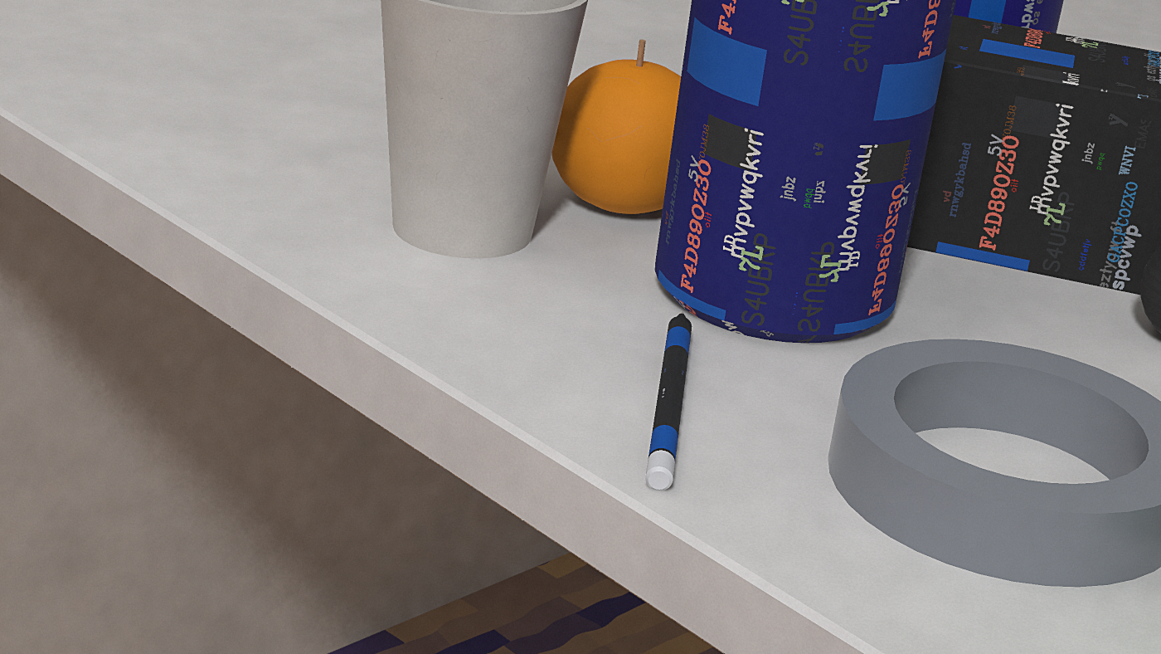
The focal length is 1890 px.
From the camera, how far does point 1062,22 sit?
109.0 cm

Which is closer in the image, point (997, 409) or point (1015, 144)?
point (997, 409)

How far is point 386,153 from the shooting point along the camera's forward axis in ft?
2.553

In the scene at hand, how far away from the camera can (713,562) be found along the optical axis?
20.69 inches

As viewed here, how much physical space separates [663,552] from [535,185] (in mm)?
194

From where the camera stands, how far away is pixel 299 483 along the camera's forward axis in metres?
1.410

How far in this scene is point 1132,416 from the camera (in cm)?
57.7

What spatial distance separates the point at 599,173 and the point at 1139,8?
0.552 metres

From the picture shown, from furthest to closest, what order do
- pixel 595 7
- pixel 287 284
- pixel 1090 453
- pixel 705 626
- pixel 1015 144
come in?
pixel 595 7 > pixel 1015 144 > pixel 287 284 > pixel 1090 453 > pixel 705 626

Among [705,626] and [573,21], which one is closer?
[705,626]

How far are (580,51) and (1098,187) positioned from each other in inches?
12.00

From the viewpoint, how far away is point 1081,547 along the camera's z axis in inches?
20.63

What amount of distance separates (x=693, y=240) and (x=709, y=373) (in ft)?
0.169

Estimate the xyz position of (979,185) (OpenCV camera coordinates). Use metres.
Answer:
(0.154, -0.055, 0.729)

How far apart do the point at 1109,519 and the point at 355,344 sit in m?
0.249

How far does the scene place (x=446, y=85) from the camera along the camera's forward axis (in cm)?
65.5

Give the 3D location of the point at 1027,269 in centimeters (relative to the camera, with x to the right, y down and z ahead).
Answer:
(17.4, -2.2, 73.7)

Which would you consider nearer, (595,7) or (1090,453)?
(1090,453)

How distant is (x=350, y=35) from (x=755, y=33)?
1.160 feet

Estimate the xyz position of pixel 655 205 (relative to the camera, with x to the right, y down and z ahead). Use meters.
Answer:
(0.029, -0.047, 0.731)

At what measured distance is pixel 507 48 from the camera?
0.648m

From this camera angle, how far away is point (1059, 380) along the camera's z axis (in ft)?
1.961

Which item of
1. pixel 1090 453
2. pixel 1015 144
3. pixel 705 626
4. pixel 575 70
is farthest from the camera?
pixel 575 70
